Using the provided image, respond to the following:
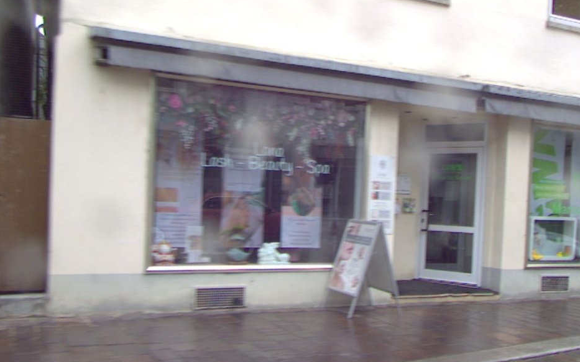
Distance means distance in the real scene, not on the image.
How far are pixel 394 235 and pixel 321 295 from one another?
8.26 ft

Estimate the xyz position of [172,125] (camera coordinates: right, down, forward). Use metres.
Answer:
(-1.50, -0.67, 7.77)

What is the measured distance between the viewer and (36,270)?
6.56 meters

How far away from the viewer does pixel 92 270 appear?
6570 millimetres

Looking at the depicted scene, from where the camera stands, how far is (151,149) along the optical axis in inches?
295

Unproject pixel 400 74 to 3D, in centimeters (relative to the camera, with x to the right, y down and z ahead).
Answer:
(142, -133, 805)

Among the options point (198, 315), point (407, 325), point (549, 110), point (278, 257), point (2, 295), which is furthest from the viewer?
point (407, 325)

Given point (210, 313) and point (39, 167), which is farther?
point (210, 313)

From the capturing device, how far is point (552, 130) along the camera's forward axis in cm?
1027

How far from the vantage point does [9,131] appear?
644 cm

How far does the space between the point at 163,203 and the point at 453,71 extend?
14.4ft

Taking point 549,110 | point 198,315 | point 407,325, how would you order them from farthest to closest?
point 407,325
point 549,110
point 198,315

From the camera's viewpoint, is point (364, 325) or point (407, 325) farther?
point (407, 325)

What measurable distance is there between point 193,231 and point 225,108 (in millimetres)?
1486

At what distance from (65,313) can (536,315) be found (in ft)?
22.8

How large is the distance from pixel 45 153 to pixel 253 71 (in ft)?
8.22

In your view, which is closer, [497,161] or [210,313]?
[210,313]

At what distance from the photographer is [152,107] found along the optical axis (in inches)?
279

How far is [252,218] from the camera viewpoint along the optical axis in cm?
812

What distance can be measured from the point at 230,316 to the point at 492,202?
4.48 m

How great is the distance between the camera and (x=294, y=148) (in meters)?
8.43

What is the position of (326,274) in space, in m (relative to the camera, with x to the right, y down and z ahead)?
(0.46, 1.15, 7.79)

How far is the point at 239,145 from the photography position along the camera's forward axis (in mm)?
8026
